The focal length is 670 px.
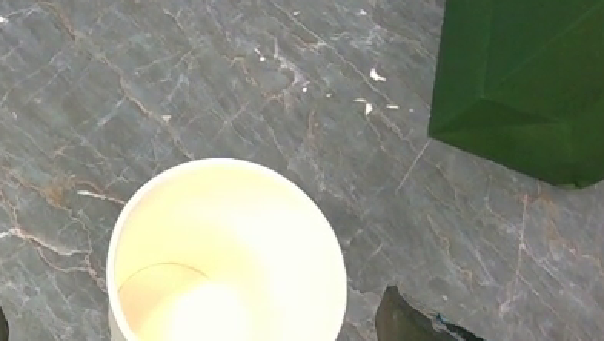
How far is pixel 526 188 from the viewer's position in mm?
451

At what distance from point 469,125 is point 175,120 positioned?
174 millimetres

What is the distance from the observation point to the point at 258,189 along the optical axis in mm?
258

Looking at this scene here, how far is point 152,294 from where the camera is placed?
0.324 m

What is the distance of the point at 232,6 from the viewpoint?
1.364 feet

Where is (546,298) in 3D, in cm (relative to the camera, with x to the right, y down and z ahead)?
(14.6, 7.9, 42.4)

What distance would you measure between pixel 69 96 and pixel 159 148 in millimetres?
56

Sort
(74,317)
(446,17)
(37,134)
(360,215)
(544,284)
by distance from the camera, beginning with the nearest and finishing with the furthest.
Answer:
(74,317) → (37,134) → (360,215) → (544,284) → (446,17)

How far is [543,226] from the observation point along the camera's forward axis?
0.445 metres

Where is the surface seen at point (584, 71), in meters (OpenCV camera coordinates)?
(0.138, -0.048, 0.362)

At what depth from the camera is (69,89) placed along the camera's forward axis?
35.3 cm

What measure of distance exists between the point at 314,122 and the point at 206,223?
5.49 inches

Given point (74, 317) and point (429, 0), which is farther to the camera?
point (429, 0)

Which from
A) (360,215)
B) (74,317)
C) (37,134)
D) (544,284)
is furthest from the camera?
(544,284)

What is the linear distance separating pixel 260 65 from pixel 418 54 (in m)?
0.113

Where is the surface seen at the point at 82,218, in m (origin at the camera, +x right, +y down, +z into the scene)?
(-0.113, 0.024, 0.329)

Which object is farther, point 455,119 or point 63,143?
point 455,119

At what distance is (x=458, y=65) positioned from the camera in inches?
17.06

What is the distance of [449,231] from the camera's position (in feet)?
1.362

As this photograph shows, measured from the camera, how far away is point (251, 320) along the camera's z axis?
12.59 inches

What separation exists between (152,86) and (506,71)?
190 millimetres

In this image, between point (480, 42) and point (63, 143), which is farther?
point (480, 42)

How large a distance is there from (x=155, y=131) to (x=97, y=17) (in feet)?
0.251
